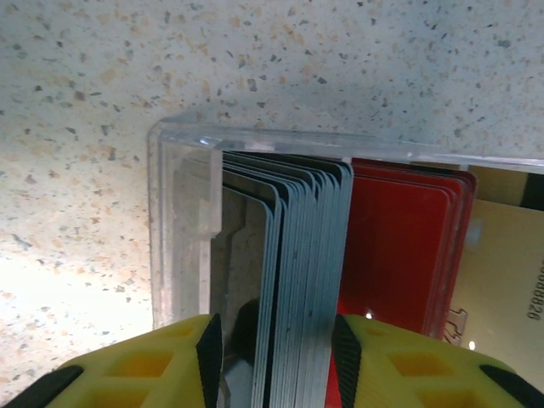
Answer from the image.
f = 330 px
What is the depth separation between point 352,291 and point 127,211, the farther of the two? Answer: 23 mm.
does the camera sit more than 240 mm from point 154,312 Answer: No.
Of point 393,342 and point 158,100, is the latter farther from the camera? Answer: Yes.
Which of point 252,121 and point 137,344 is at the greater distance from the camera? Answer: Point 252,121.
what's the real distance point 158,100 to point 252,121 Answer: 34 mm.
